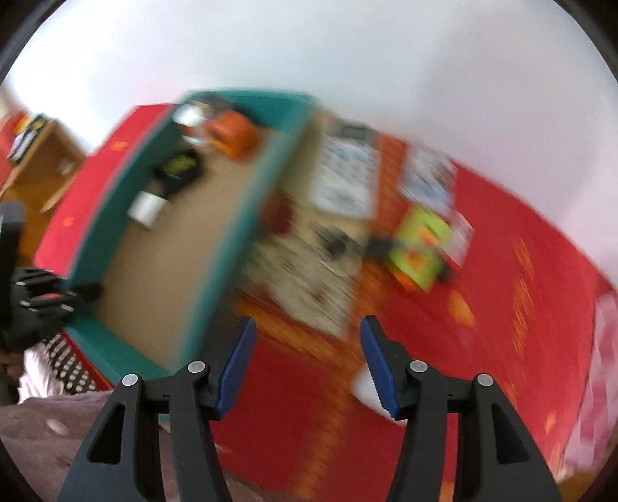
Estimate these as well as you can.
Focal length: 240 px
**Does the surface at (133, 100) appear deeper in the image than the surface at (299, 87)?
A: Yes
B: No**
A

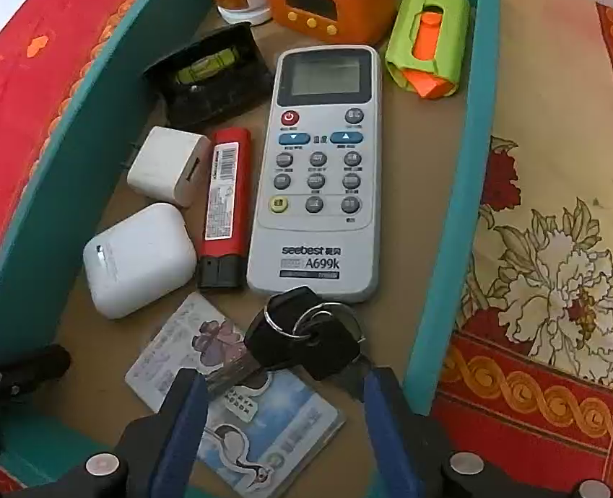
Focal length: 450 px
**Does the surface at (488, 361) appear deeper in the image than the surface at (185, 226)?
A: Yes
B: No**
B

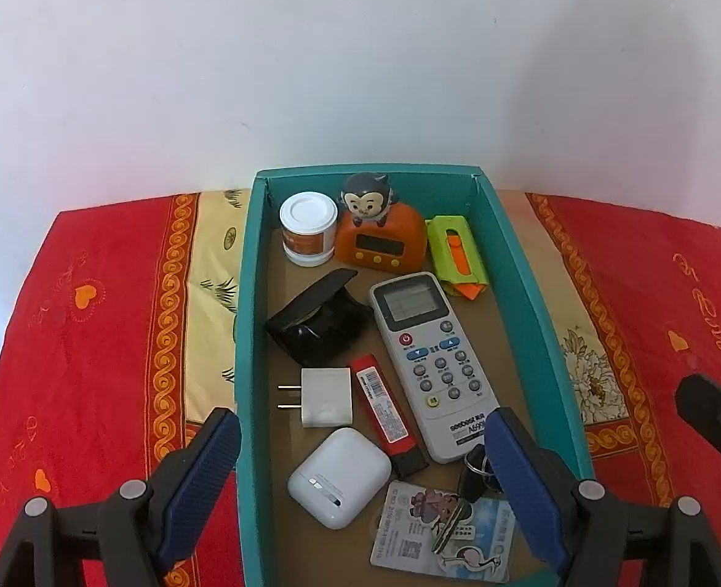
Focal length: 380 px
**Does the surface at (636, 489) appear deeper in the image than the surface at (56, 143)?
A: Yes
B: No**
B

